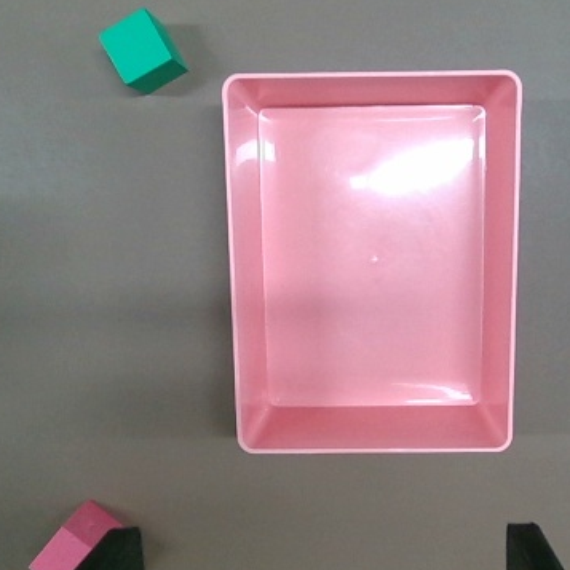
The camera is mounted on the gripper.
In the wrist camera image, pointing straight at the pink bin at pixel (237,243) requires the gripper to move up.
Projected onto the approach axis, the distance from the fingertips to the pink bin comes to 38 centimeters.
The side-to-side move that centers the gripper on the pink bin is 10 centimeters left.
